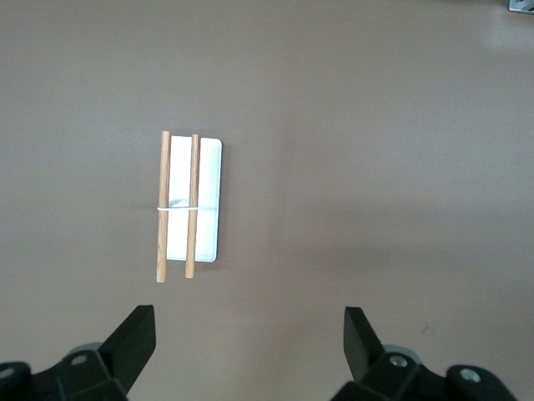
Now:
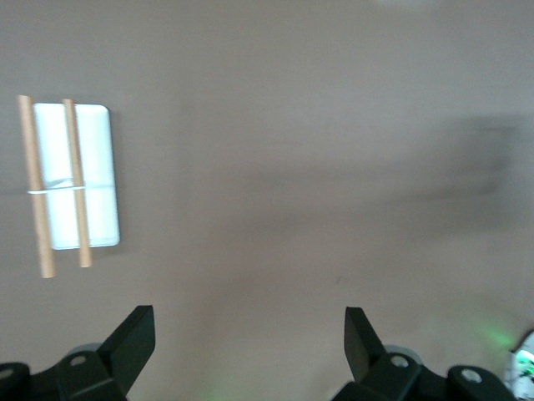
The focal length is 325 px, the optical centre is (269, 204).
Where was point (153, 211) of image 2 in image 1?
[248, 235]
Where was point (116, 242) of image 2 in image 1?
[213, 259]
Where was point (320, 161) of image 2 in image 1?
[415, 203]
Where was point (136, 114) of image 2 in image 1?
[245, 148]
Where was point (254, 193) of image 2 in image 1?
[343, 228]
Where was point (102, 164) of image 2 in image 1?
[212, 190]
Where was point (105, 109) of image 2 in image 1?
[220, 142]
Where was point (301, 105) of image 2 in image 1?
[399, 146]
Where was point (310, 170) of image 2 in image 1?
[403, 210]
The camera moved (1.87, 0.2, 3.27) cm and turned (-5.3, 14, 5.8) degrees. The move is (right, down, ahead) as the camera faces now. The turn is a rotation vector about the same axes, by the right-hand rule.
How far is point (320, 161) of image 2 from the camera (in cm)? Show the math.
Match in image 1: (415, 203)
Lens distortion: small
Corrected for the turn = (415, 203) rotated by (5.3, -14, -5.8) degrees = (326, 164)
Parallax in x = 326 - 320 = 6 px, too small to triangulate
Depth by eye: about 66.9 cm
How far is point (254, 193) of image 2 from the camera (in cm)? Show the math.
Match in image 1: (343, 228)
Lens distortion: small
Corrected for the turn = (343, 228) rotated by (5.3, -14, -5.8) degrees = (263, 194)
Parallax in x = 263 - 254 = 9 px, too small to triangulate
Depth by eye: about 64.1 cm
